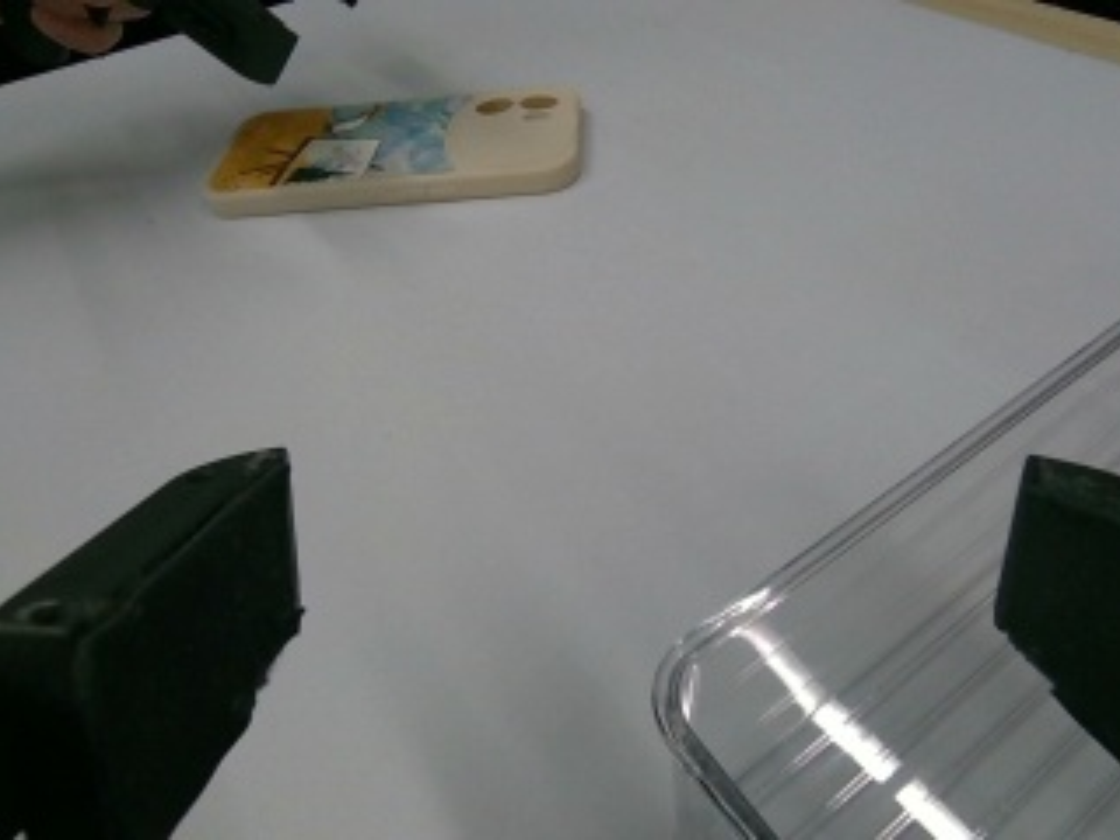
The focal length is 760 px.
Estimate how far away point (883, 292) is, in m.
0.255
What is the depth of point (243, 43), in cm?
27.0
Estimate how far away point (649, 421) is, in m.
0.231
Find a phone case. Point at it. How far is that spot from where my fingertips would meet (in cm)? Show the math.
Where the fingertips would meet: at (629, 464), depth: about 11.2 cm
Phone case: at (484, 145), depth: about 33.6 cm
Forward = object depth - fingertip depth = 33.6 - 11.2 = 22.4 cm
Right of the fingertips: about -4.6 cm
Down from the fingertips: about -12.8 cm
Distance = sqrt(forward^2 + right^2 + down^2) = sqrt(22.4^2 + (-4.6)^2 + (-12.8)^2) = 26.2 cm
